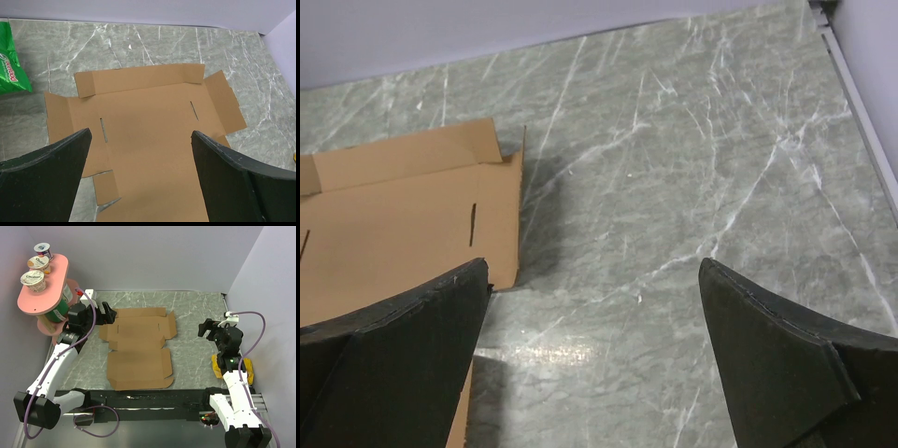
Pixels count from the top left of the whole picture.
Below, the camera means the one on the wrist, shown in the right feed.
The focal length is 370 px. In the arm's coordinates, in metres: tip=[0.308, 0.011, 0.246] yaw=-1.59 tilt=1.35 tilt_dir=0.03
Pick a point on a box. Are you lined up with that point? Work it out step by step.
Box: at (394, 224)
Spot straight below the gripper: (656, 349)
Offset right in the image: about -0.340 m
Offset up in the image: about 0.166 m
Image right, in the arm's axes = (cos(yaw), sin(yaw)) = (cos(-1.59), sin(-1.59)) = (-0.019, -1.000)
Image up, in the arm's axes = (-sin(yaw), cos(yaw)) = (1.000, -0.019)
Move = offset right * image right + offset up * image up = -0.340 * (-0.019, -1.000) + 0.166 * (1.000, -0.019) = (0.172, 0.337) m
New position = tip + move = (0.308, 0.011) + (0.172, 0.337) = (0.480, 0.348) m
Length of the move = sqrt(0.172^2 + 0.337^2) = 0.378 m
Lined up (within 0.02 m)? 0.378 >= 0.02, so no
